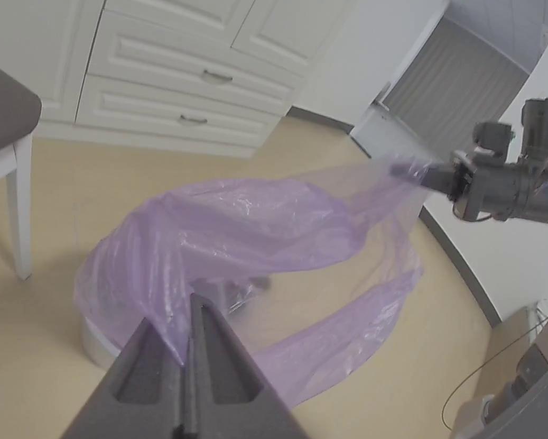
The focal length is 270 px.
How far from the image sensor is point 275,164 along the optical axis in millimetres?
1383

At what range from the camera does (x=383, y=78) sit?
7.450 feet

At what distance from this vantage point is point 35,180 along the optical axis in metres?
0.54

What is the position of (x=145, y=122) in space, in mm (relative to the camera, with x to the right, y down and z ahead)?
(-412, -312, 784)

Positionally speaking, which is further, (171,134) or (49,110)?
(171,134)

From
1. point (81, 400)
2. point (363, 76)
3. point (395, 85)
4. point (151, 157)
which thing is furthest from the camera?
point (395, 85)

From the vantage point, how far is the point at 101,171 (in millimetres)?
704

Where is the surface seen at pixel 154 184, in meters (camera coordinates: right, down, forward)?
(-0.378, -0.105, 0.813)

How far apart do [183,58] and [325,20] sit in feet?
1.75

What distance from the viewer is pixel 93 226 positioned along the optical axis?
0.60 metres

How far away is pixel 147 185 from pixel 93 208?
20.7cm

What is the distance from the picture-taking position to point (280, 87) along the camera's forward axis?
97.2 centimetres

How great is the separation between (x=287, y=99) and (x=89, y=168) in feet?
2.58

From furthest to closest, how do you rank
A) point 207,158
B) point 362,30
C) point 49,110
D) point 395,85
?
point 395,85 → point 362,30 → point 207,158 → point 49,110

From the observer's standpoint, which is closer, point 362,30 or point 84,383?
point 84,383

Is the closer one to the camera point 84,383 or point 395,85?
point 84,383

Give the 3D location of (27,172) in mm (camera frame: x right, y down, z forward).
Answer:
(-309, -47, 252)

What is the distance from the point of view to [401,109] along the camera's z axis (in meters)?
6.19

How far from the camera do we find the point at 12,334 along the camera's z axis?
1.170 feet

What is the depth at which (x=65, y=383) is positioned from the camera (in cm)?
38.5

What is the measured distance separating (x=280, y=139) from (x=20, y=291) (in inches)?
58.43

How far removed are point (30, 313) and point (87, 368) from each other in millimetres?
159

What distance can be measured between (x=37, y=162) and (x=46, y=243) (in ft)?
0.91
